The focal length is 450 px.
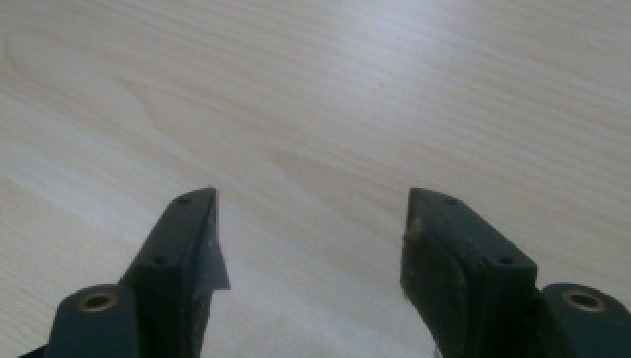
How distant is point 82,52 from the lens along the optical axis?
0.216m

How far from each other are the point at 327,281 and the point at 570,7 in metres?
0.239

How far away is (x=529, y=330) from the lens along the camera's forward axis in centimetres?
7.3

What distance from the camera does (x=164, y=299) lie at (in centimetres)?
6.9

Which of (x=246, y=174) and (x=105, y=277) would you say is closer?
(x=105, y=277)

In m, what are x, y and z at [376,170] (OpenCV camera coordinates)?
(0.027, -0.003, 0.201)

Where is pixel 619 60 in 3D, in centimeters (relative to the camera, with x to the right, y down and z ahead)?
(16.8, -6.6, 26.6)

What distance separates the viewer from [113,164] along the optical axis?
0.183 m

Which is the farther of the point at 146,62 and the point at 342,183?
the point at 146,62

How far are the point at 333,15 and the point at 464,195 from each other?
0.416 feet

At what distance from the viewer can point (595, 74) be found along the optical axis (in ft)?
0.840

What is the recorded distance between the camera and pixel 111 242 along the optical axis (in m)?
0.165

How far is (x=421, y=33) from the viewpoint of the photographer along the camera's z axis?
0.257 meters

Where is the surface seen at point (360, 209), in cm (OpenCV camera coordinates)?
(1.8, 1.3, 18.9)

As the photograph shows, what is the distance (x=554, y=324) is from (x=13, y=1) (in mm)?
285

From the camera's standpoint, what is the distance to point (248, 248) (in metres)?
0.172

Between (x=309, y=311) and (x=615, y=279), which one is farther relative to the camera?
(x=615, y=279)

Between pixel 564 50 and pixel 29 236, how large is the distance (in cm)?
28.6

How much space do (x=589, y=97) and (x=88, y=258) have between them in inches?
9.98

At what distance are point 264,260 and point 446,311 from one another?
97 millimetres

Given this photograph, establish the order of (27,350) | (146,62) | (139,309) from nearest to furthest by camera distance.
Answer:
(139,309) → (27,350) → (146,62)

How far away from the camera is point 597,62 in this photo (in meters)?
0.262

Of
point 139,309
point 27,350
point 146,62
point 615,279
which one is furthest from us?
point 146,62
